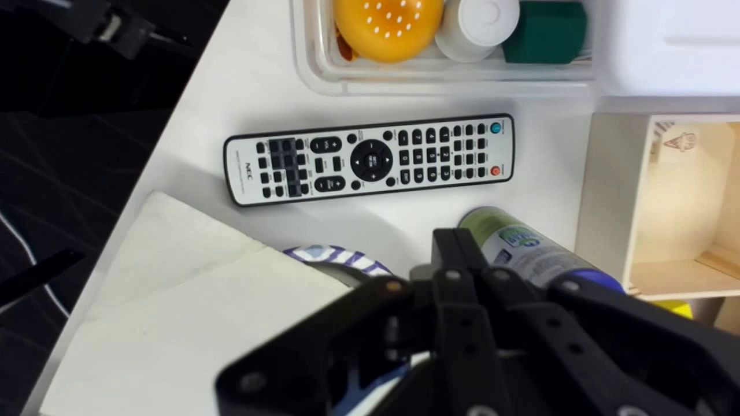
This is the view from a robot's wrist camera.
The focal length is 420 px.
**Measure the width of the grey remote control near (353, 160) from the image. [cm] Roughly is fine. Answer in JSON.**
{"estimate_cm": 5}

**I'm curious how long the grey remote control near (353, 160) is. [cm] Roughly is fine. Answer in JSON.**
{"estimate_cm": 21}

